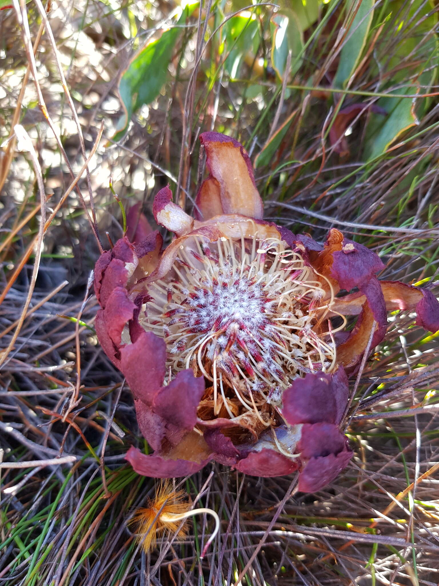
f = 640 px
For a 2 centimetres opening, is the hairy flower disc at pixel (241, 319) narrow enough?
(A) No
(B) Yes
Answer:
(A) No
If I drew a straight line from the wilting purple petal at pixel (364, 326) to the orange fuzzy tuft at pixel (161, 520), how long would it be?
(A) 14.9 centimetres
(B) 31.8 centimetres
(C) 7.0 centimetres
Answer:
(C) 7.0 centimetres
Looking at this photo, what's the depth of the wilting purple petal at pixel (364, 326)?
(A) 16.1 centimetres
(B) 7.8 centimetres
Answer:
(A) 16.1 centimetres
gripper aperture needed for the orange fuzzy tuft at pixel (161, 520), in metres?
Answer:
0.012 metres
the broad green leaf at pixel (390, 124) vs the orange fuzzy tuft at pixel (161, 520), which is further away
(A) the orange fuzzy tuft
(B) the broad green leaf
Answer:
(B) the broad green leaf
